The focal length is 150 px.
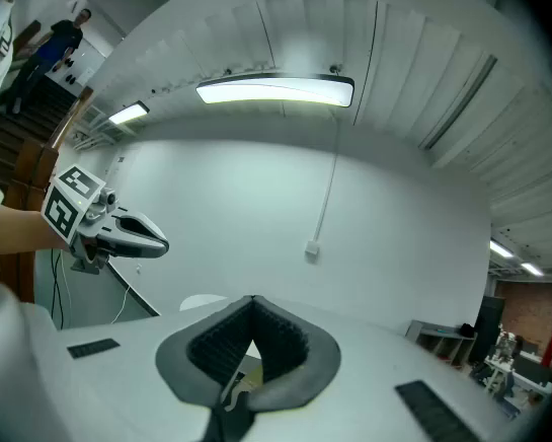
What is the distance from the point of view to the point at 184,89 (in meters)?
1.206

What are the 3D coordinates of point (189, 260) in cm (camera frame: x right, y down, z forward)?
(-77.8, 36.0, 124.1)

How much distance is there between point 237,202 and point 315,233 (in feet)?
2.274

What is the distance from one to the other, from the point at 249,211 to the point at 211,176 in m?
0.563

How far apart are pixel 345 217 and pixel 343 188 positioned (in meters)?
0.240

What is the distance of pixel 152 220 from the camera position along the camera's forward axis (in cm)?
140.4

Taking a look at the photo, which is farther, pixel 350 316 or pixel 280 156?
pixel 280 156

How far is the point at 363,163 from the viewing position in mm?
1198

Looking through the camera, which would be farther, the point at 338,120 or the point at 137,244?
the point at 338,120

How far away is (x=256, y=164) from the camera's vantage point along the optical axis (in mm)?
1334

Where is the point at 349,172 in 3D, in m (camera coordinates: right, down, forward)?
(0.618, -0.395, 1.198)

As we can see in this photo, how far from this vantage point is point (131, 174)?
166.0 cm

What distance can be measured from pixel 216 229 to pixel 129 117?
2.011 m

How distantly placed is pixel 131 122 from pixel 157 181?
1788mm

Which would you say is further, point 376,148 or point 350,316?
point 376,148

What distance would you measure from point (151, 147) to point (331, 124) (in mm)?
2395

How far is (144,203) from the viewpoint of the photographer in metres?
1.484

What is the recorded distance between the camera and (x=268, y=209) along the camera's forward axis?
1.231m

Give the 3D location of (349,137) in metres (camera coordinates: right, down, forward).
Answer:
(0.696, -0.763, 1.265)

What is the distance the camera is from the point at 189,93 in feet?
4.162

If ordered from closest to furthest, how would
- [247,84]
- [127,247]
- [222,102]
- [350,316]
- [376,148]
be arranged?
[127,247], [247,84], [350,316], [376,148], [222,102]

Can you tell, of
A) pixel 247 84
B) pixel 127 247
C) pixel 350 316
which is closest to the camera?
pixel 127 247

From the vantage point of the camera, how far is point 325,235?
1130 millimetres
